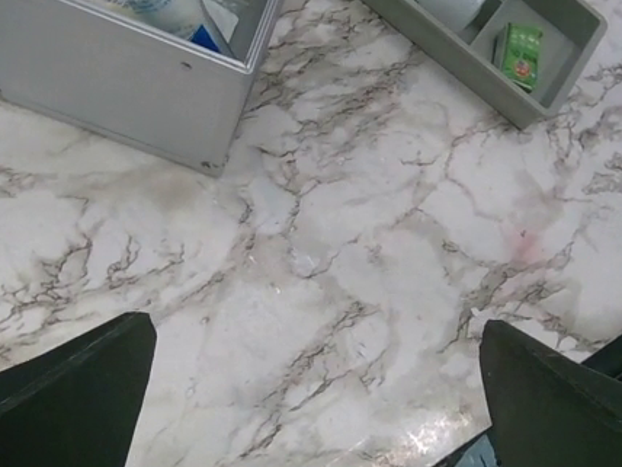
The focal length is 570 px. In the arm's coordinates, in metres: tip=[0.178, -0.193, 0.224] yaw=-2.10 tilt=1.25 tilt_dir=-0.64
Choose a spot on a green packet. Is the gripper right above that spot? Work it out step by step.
Green packet: at (516, 51)
Spot straight below the gripper: (217, 413)
Error right in the picture ~ 0.226 m
Error up in the picture ~ 0.299 m
Picture right, in the arm's axes = (cos(yaw), sin(yaw)) = (cos(-2.10), sin(-2.10)) = (-0.505, -0.863)
Picture up, in the arm's axes = (-sin(yaw), cos(yaw)) = (0.863, -0.505)
Move = error right * picture right + error up * picture up = 0.226 * (-0.505, -0.863) + 0.299 * (0.863, -0.505) = (0.144, -0.346) m
Target = tip + move = (0.178, -0.193) + (0.144, -0.346) = (0.322, -0.539) m
Distance to move = sqrt(0.144**2 + (-0.346)**2) = 0.375 m
Lined up (within 0.02 m)? 0.375 >= 0.02, so no
